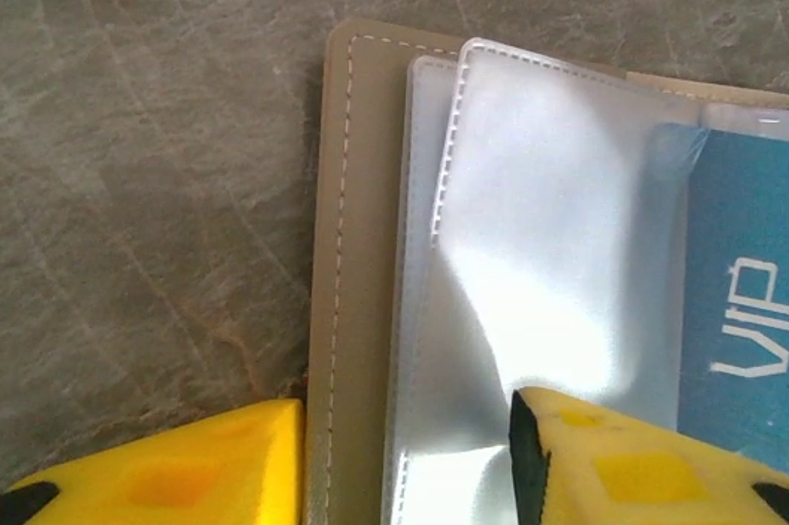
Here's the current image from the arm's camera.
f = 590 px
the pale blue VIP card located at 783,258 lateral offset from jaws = 6.6 cm right.
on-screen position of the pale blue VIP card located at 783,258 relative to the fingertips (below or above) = Above.
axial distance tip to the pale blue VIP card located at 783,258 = 1.9 cm.
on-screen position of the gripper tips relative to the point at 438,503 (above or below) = Above.
